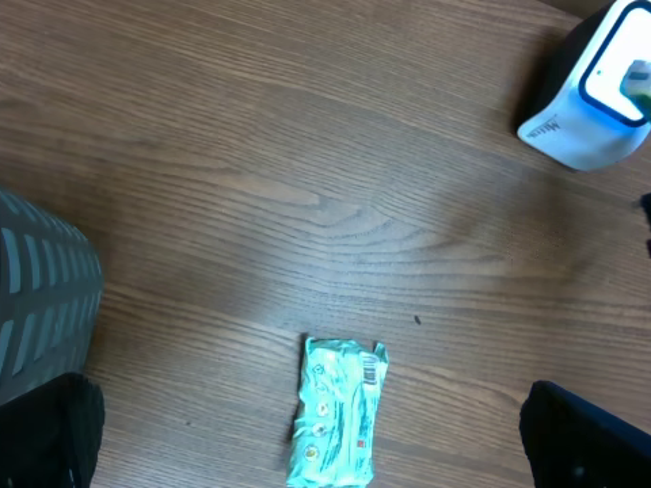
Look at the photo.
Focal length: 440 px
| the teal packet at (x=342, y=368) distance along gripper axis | 217 millimetres. |
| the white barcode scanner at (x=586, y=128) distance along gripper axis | 305 millimetres. |
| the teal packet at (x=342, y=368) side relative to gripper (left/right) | Right. |
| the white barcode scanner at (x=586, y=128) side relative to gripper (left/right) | Right. |
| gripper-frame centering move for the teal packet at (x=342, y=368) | Right: 30 millimetres; down: 184 millimetres. |
